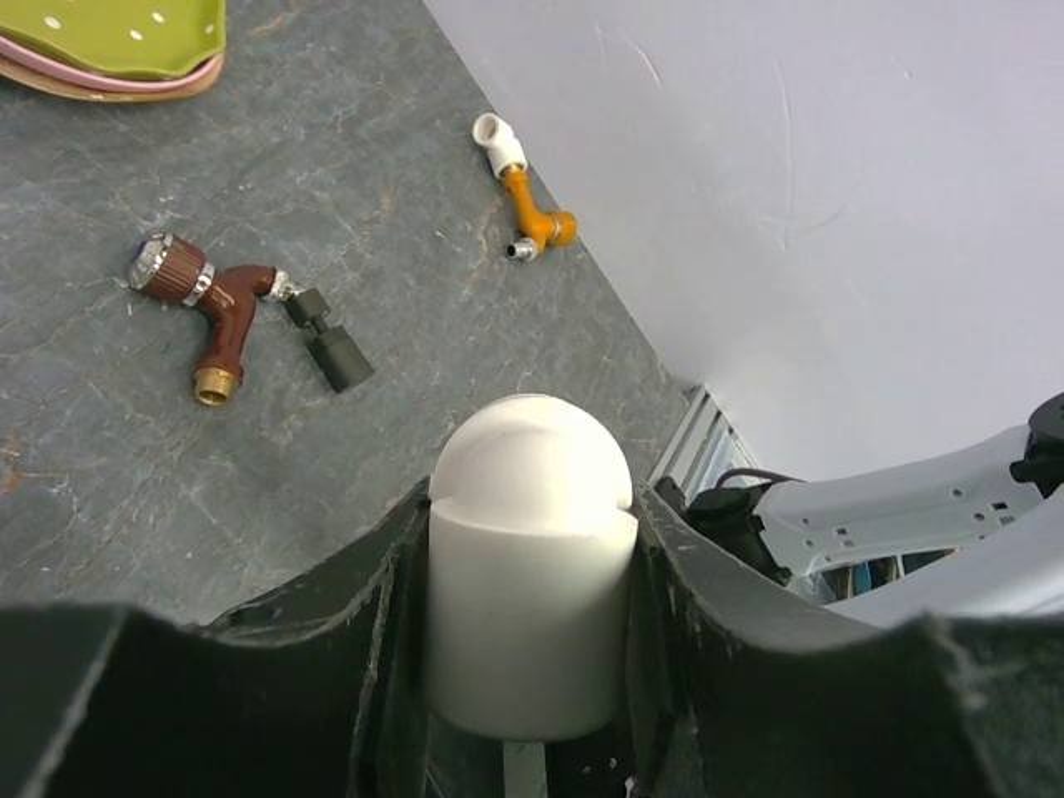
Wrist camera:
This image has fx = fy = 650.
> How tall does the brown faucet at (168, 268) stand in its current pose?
3.8cm
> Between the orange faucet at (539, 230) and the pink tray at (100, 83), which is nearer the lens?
the pink tray
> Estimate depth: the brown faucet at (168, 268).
36.4cm
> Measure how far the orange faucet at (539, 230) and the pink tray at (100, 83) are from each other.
40.3cm
